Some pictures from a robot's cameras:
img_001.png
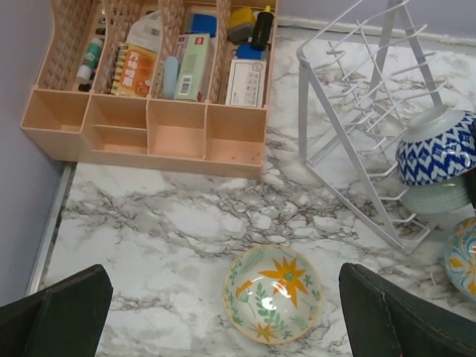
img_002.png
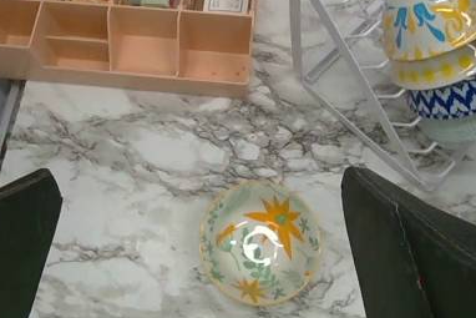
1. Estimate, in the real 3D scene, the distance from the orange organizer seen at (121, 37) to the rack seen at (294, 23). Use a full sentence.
The distance of the orange organizer seen at (121, 37) from the rack seen at (294, 23) is about 0.213 m.
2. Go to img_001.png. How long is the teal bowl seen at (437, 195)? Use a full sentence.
The true length of the teal bowl seen at (437, 195), not its pixel size, is 0.074 m.
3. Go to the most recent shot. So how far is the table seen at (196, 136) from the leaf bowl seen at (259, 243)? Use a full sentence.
The real-world distance between the table seen at (196, 136) and the leaf bowl seen at (259, 243) is approximately 0.146 m.
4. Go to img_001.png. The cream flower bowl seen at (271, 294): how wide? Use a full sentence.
A gripper closing on the cream flower bowl seen at (271, 294) needs an opening of about 0.120 m.
